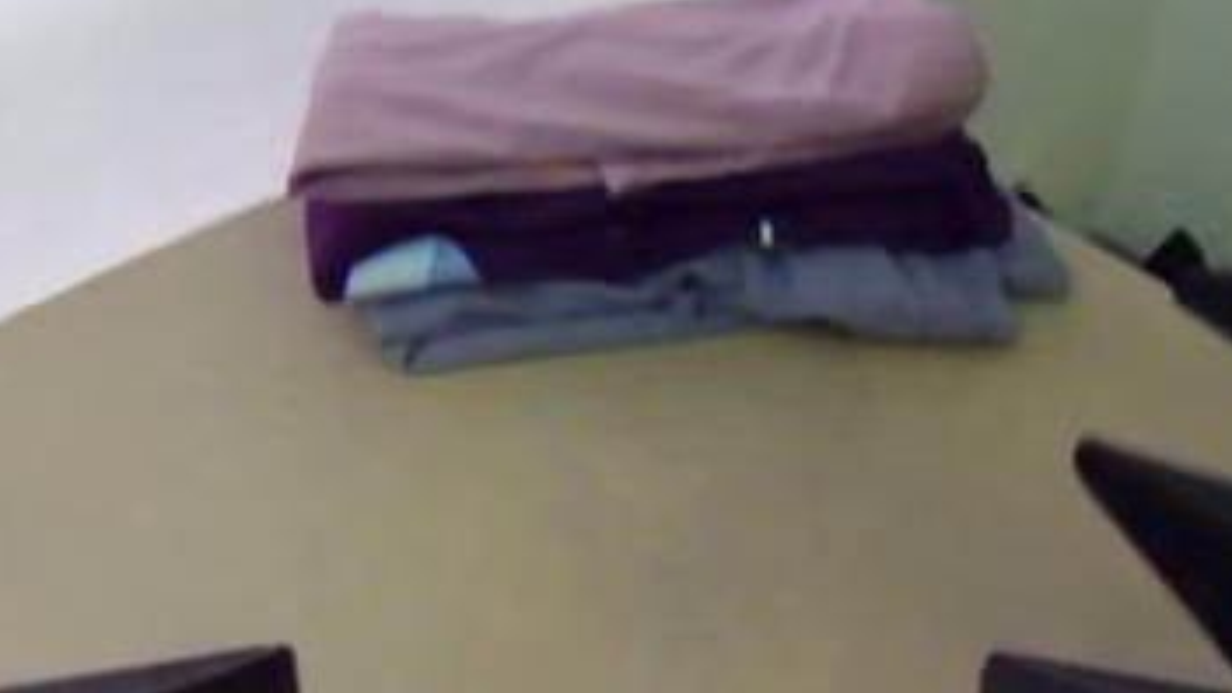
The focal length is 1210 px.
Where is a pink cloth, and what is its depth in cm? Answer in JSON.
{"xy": [736, 82], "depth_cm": 52.1}
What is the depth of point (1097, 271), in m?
0.60
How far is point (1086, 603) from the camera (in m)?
0.43
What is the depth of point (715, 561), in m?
0.44
